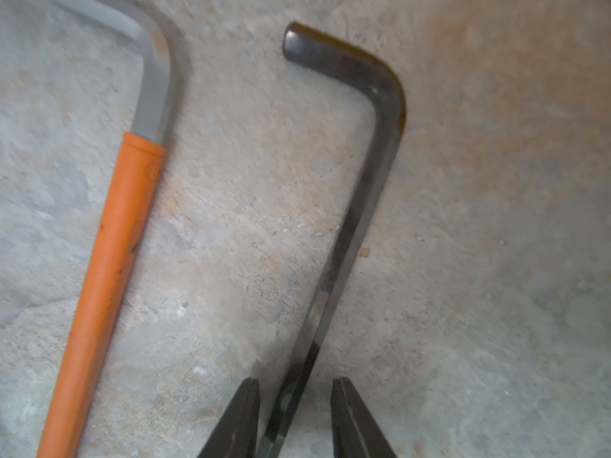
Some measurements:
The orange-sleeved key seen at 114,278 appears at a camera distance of 82 mm.
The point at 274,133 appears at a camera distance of 86 mm.
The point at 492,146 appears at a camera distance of 88 mm.
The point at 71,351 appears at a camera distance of 85 mm.
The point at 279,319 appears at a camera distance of 93 mm.
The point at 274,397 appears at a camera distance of 96 mm.
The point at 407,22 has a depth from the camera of 84 mm.
